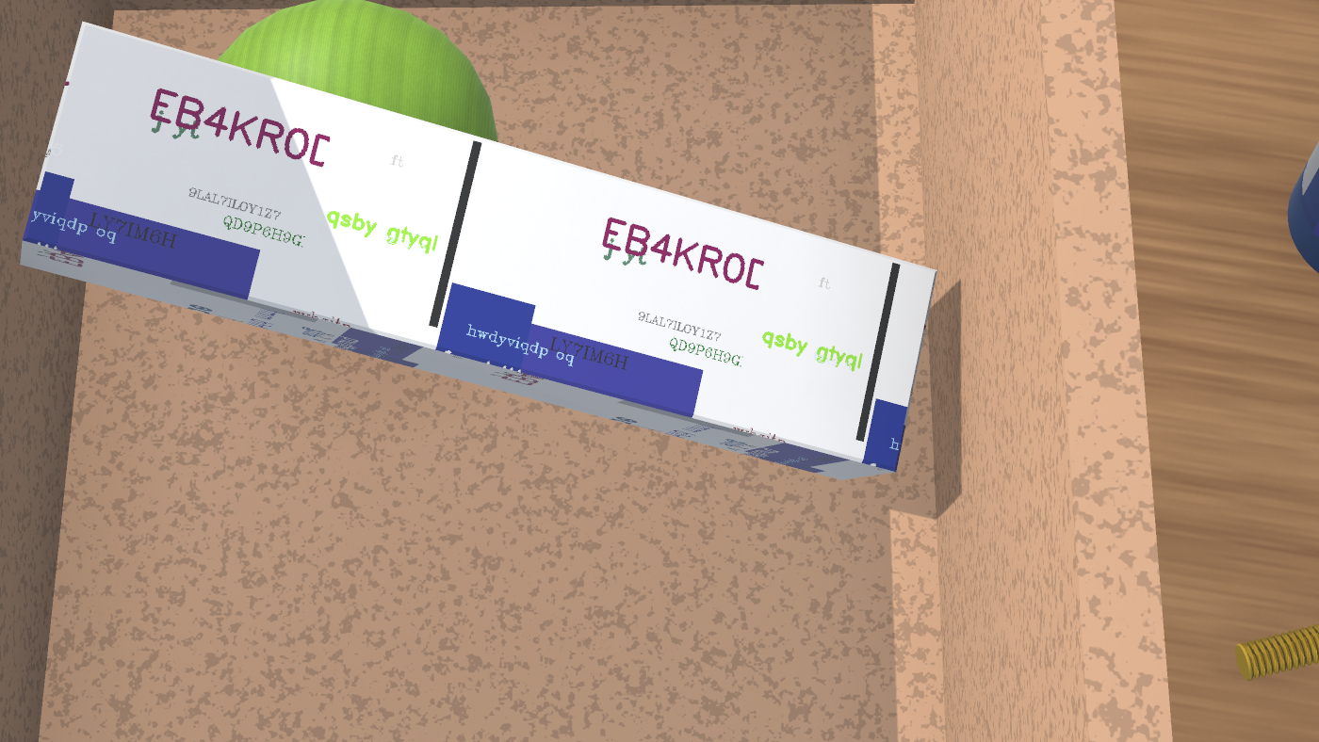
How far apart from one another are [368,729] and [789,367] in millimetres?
154

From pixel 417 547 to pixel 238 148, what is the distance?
0.148m

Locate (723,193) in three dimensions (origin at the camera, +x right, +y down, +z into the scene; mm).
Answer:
(18, -50, 634)

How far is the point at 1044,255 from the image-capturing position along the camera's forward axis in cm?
40.3

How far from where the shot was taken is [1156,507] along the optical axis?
0.601 m

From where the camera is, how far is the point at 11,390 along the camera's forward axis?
0.561 m

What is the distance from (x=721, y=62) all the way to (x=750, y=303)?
150mm

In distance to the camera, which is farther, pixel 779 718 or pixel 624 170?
pixel 624 170

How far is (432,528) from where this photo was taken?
60.0cm

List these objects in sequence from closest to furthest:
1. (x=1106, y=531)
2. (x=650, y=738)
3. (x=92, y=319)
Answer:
1. (x=1106, y=531)
2. (x=650, y=738)
3. (x=92, y=319)

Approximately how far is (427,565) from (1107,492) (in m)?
0.264

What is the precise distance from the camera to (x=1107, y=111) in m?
0.398

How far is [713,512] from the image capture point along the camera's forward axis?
1.969ft

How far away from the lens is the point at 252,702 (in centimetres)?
58.4

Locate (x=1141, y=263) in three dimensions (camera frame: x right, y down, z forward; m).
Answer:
(0.134, -0.030, 0.627)

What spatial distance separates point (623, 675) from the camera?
585 millimetres

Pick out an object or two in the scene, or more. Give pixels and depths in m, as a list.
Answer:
- box [473, 259]: 0.500 m

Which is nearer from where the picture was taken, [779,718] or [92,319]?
[779,718]
